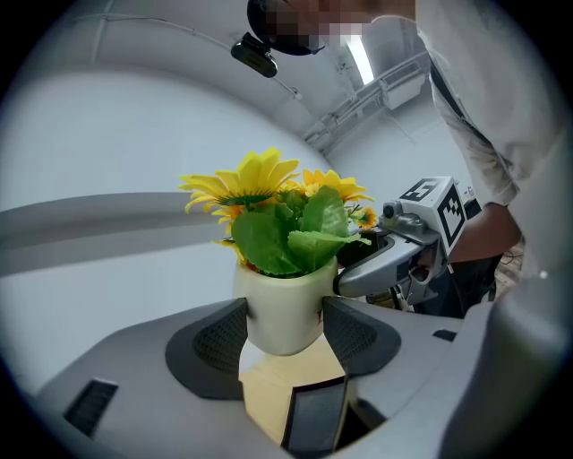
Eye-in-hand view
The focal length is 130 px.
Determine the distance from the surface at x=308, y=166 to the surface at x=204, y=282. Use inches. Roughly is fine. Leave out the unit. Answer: 66
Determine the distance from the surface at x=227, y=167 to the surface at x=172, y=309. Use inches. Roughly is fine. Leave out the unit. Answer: 27
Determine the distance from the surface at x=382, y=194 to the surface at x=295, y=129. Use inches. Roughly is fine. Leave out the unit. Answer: 83
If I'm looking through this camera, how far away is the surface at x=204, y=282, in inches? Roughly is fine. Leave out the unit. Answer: 19
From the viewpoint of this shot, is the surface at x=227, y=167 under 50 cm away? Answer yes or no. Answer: No
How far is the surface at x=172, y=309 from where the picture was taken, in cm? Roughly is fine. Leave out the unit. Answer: 34
